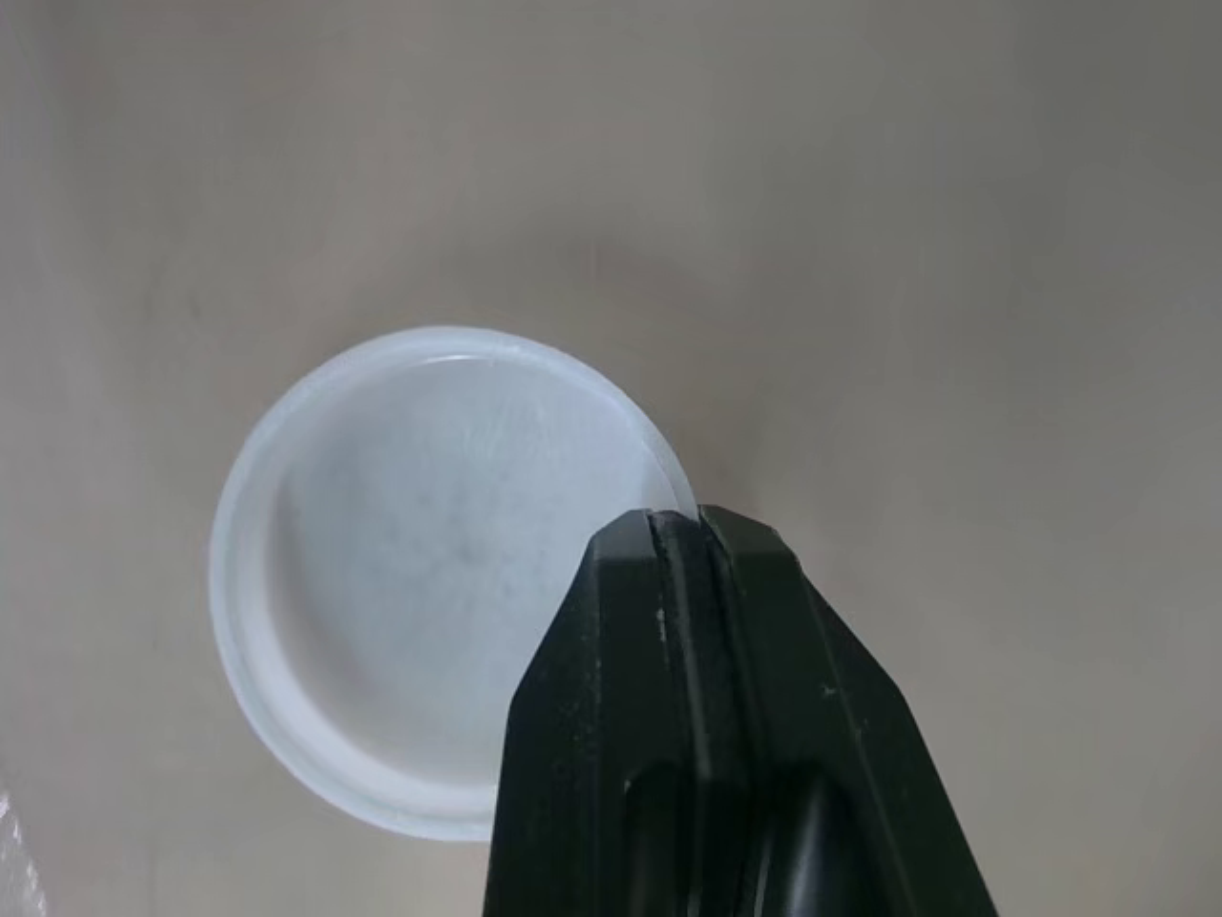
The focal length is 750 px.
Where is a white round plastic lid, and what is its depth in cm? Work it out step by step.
Position in the image: (413, 505)
Opposite edges: (286, 764), (551, 351)
Size in the image = sqrt((551 - 286)^2 + (764 - 351)^2) = 491 px
Actual size ≈ 6.7 cm
Depth = focal length * actual size / size in the image = 750 * 6.7 / 491 = 10.2 cm
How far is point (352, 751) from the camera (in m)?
0.105
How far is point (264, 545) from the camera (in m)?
0.102
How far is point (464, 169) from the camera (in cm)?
10.6
